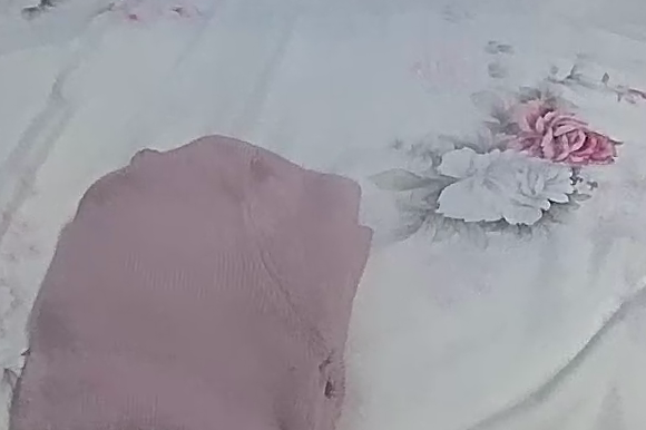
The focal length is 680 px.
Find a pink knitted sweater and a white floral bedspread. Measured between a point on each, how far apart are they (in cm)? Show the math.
Pink knitted sweater: at (197, 310), depth: about 46.0 cm
White floral bedspread: at (526, 370), depth: about 49.3 cm
Difference in the image plane: about 24.4 cm
Depth difference = 49.3 - 46.0 = 3.3 cm
Straight-line distance = sqrt(difference in the image plane^2 + depth difference^2) = sqrt(24.4^2 + 3.3^2) = 24.6 cm
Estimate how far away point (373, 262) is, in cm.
55.8
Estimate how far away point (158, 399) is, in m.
0.427
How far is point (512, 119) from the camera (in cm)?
70.9
